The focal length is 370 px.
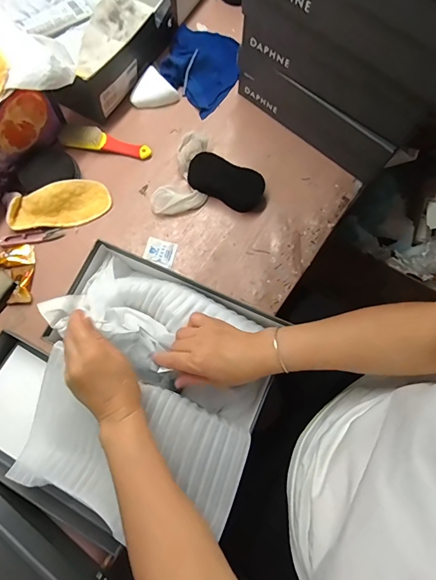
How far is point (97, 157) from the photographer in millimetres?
656

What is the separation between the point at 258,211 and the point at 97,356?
37.3 cm

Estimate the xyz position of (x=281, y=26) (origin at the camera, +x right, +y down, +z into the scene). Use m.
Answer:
(0.087, -0.363, 0.532)

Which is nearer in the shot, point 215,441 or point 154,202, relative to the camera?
point 215,441

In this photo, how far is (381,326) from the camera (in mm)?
390

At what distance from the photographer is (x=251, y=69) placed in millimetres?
636

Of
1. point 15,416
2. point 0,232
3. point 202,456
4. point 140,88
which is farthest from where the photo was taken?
point 140,88

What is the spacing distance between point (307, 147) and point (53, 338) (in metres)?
0.522

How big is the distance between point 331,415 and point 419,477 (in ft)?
0.644

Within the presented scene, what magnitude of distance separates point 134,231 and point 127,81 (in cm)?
26.8

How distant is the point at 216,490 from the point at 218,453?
0.128ft

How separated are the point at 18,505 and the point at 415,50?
0.724 meters

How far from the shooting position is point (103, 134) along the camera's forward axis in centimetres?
65.2

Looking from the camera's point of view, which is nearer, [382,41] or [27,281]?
[382,41]

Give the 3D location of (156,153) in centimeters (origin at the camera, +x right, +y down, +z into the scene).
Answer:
(-11.0, -24.2, 67.3)

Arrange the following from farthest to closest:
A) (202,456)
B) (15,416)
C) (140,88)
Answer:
(140,88) > (15,416) > (202,456)

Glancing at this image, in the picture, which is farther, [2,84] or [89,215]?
[89,215]

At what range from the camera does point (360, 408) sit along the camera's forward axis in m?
0.429

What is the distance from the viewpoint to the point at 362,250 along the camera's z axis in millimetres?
925

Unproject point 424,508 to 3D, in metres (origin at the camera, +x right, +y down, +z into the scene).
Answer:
(0.138, 0.147, 0.247)

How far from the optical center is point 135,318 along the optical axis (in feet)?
1.638

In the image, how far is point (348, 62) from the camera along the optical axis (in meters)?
0.504

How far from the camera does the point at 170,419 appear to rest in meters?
0.444
